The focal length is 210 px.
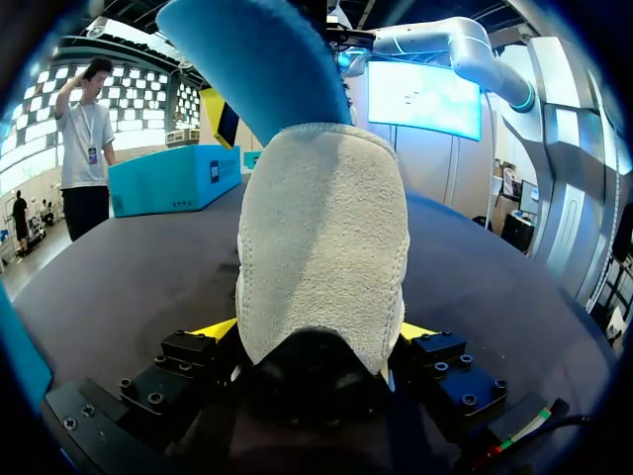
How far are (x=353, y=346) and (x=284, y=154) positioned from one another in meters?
0.074

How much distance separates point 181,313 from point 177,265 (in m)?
0.085

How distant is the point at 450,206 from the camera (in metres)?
2.197

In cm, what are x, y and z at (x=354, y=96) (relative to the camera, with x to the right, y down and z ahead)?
(41.6, -151.6, 176.4)

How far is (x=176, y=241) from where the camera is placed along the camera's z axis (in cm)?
26.0

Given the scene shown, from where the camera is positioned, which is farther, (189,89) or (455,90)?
(189,89)

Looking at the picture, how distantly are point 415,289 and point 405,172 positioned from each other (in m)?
2.269

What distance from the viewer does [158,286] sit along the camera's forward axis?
167mm

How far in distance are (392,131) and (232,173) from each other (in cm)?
186.0

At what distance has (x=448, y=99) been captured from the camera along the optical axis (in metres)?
1.193

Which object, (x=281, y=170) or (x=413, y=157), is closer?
(x=281, y=170)

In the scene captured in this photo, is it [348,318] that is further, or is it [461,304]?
[461,304]

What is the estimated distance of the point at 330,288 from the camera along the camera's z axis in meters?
0.070

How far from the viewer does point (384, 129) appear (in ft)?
6.011

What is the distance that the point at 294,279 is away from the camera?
7.1 cm

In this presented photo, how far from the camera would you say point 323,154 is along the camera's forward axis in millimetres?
70

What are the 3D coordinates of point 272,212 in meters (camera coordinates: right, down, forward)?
(-0.015, -0.011, 0.073)

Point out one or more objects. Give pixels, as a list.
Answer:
- blue underside (258,58)
